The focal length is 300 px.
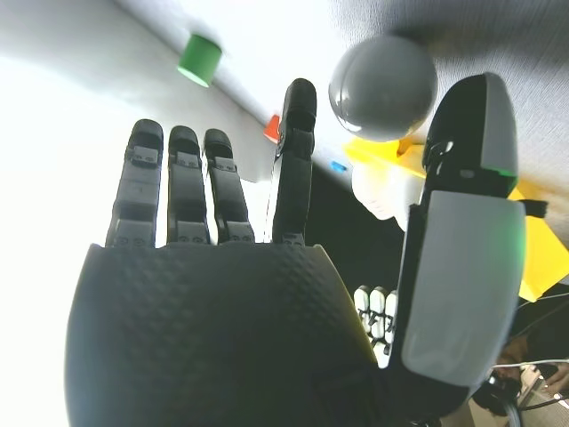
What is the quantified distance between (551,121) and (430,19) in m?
0.089

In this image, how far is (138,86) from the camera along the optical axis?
372 millimetres

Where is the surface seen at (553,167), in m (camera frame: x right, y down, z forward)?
(0.178, -0.046, 0.197)

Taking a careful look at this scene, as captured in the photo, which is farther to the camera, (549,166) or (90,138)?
(90,138)

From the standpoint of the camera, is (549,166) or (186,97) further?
(186,97)

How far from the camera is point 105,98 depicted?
350 mm

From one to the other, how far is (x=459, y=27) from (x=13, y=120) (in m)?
0.405

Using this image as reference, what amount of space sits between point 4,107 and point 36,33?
0.266ft

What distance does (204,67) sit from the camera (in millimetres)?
301

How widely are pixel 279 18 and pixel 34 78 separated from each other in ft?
0.924

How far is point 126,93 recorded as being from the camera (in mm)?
365

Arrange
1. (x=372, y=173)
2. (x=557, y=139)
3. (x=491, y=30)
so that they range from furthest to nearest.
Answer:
(x=372, y=173)
(x=557, y=139)
(x=491, y=30)

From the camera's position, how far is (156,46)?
1.222ft

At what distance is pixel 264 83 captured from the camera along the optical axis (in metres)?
0.341

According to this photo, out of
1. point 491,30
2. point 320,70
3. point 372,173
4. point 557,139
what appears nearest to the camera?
point 491,30

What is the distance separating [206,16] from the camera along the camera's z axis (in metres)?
0.245

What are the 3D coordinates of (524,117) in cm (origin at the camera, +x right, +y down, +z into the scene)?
(13.1, -6.6, 16.3)

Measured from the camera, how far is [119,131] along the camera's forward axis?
37.5 centimetres

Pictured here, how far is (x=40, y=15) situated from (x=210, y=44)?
173 mm

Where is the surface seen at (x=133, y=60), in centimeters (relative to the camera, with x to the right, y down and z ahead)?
(-19.7, -21.4, 35.8)

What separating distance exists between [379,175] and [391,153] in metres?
0.045

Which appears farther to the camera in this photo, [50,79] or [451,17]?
[50,79]

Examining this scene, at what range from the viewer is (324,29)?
18.1cm
